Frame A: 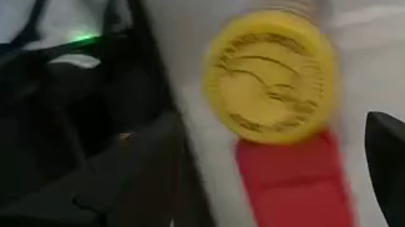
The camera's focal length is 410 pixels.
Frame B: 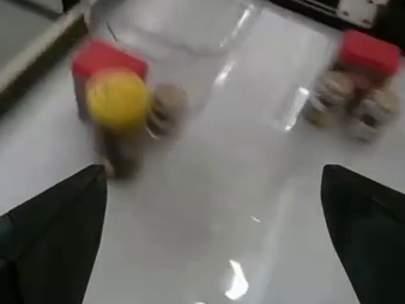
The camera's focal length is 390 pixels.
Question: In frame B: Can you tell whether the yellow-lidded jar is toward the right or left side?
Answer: Left

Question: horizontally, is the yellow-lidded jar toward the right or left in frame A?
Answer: Right

